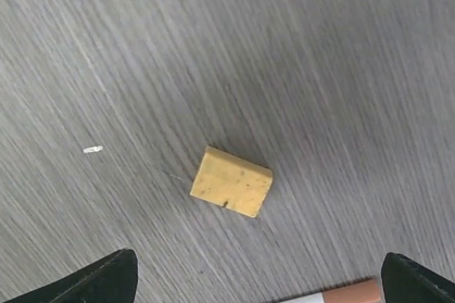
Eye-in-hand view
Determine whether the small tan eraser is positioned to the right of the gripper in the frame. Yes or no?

No

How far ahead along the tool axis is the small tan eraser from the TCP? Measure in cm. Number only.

4.9

